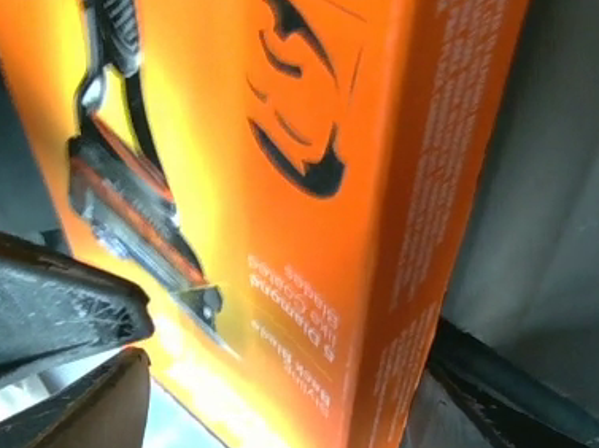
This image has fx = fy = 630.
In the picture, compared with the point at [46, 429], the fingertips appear higher.
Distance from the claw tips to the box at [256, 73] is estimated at 8.8 cm.
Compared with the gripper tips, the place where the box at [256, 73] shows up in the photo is higher.
